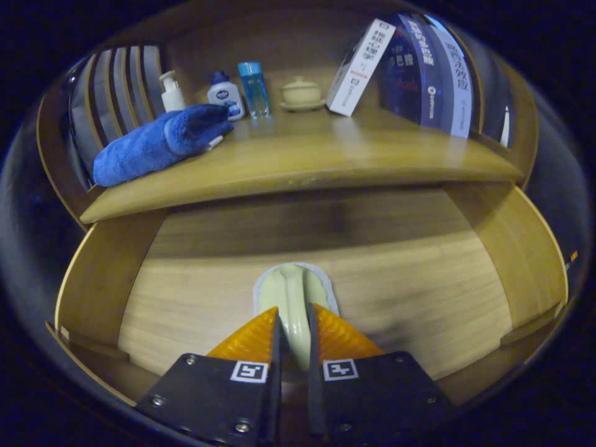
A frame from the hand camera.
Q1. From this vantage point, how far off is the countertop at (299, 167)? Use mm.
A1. 129 mm

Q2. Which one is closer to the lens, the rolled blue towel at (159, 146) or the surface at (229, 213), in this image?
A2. the rolled blue towel at (159, 146)

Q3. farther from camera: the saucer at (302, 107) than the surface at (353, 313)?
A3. yes

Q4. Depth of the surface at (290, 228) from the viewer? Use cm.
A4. 25.5 cm

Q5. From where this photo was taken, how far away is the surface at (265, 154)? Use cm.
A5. 15.7 cm

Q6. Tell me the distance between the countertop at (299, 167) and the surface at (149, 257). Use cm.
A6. 27.4 cm

